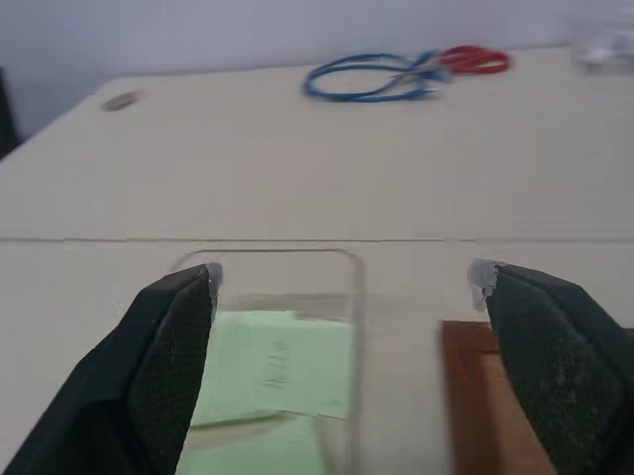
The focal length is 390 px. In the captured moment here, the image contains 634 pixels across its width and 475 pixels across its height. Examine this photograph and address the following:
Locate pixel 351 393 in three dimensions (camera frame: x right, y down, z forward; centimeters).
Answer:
(1.8, 8.3, 21.0)

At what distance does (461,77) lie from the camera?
532 mm

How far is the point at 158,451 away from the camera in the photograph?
0.065 metres

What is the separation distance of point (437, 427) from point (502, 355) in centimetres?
11.5

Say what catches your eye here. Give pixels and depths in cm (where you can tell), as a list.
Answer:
- green note (281, 364): 22.8 cm
- clear box (350, 296)

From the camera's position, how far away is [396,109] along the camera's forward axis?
18.79 inches

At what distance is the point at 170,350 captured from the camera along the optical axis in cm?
7.1

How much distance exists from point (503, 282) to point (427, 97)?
1.491 feet

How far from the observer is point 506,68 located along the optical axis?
0.531 m

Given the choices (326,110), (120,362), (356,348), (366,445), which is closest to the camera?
(120,362)

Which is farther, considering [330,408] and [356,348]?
[356,348]

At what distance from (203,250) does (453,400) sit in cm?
21.3

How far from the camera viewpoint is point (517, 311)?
85 mm

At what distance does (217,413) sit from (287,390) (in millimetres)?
40

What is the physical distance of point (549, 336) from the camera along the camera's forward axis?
0.073 meters

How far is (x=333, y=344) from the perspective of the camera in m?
0.235

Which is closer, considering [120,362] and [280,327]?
[120,362]

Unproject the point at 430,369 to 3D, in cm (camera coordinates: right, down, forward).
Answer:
(6.1, 7.1, 21.2)
